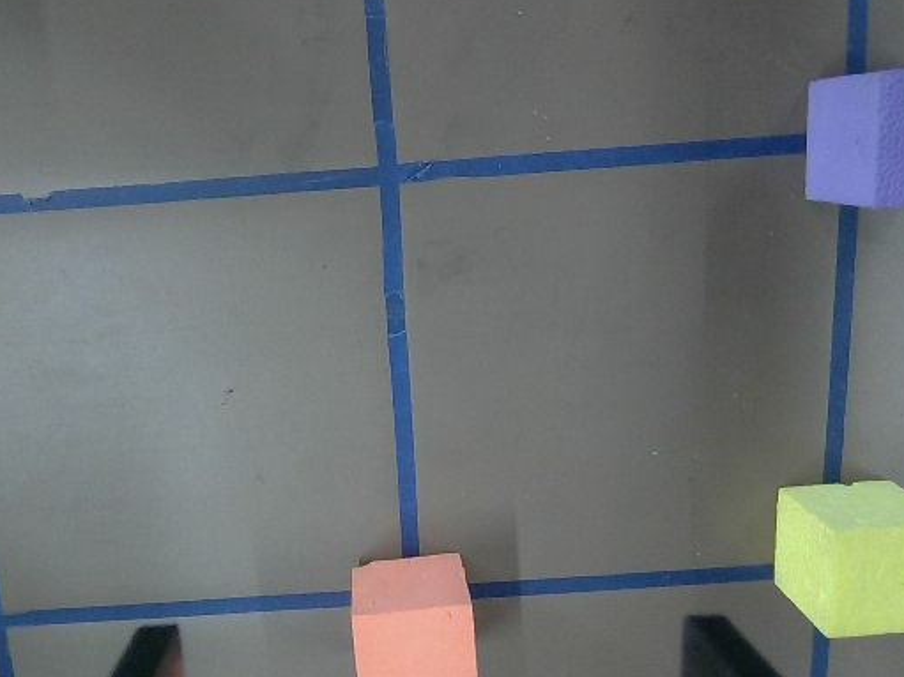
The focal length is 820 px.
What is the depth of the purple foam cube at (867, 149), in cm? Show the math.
Physical size ≈ 5.8 cm
Edges: (867, 75), (867, 205)
Apparent size = 205 − 75 = 130 px
Depth = focal length × physical size / apparent size = 820 × 5.8 / 130 = 36.6 cm
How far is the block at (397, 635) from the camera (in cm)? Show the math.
Physical size ≈ 6.0 cm
Edges: (355, 640), (473, 629)
Apparent size = √((473 − 355)² + (640 − 629)²) = 119 px
Depth = focal length × physical size / apparent size = 820 × 6.0 / 119 = 41.3 cm
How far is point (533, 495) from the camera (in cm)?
46.2
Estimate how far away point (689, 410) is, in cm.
45.1
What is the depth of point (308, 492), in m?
0.46
